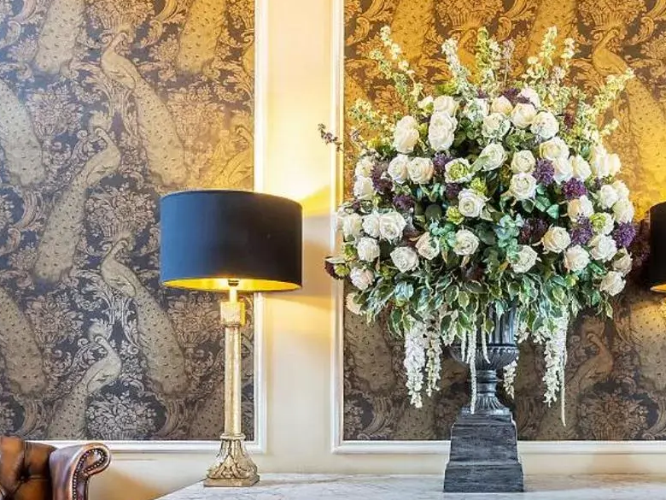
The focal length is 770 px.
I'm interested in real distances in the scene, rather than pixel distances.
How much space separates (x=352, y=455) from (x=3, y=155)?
1837 millimetres

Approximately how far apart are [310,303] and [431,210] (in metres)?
0.85

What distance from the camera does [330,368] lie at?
313cm

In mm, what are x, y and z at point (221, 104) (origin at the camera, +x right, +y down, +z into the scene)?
(-407, -559, 3375)

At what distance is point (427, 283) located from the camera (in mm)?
2526

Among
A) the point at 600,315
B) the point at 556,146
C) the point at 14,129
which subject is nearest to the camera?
the point at 556,146

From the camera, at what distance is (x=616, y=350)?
2.90m

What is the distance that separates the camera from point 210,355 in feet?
10.6

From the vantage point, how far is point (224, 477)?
2.84 metres

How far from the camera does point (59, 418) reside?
3.31 m

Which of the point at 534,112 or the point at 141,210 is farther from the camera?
the point at 141,210

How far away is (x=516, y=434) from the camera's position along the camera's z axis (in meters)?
2.62

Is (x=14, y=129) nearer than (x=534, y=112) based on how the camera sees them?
No

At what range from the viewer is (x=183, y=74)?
3423mm

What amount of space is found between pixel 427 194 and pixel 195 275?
0.84m

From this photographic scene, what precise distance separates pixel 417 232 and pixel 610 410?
3.60 ft

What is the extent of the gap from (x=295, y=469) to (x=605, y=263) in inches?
57.7

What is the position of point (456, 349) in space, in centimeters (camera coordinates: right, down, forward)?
(45, 36, 274)

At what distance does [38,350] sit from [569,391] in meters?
2.12

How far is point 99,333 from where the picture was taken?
333 centimetres

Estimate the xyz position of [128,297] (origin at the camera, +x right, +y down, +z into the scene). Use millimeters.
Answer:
(-779, 212, 3326)

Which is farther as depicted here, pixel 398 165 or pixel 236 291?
pixel 236 291

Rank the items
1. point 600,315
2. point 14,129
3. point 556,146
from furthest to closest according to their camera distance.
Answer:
point 14,129 > point 600,315 > point 556,146
